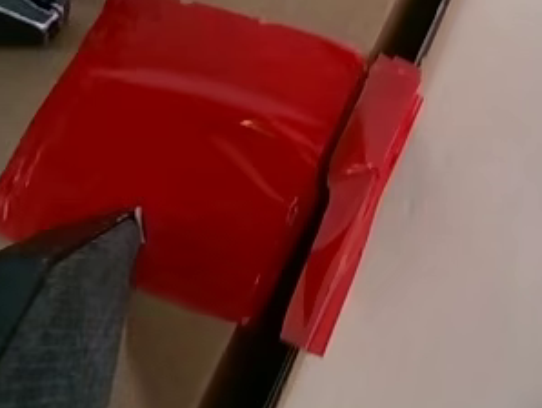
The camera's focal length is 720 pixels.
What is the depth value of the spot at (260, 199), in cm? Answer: 10.4
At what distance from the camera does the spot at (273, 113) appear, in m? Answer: 0.107
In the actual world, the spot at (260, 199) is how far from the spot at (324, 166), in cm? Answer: 1.1
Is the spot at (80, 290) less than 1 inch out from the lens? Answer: no
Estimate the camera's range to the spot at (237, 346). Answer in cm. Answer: 10.4
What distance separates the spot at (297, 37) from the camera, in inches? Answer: 4.4
